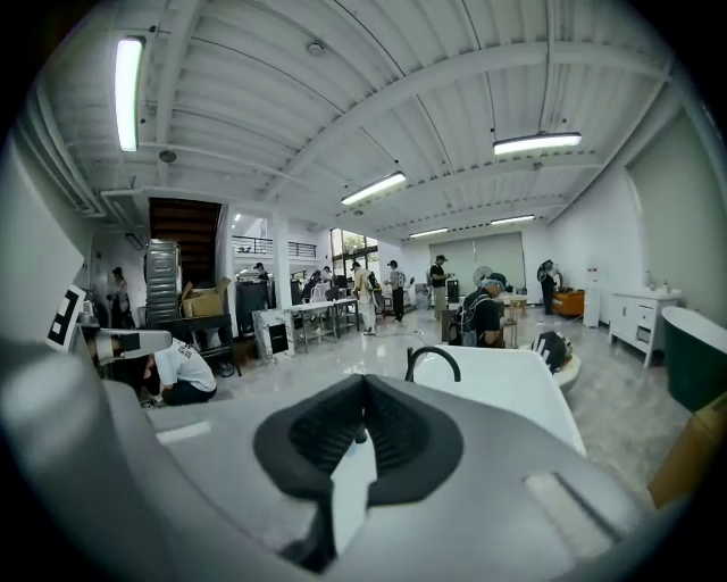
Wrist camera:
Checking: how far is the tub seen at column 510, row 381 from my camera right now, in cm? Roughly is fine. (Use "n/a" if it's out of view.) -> approximately 85 cm
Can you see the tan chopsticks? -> no
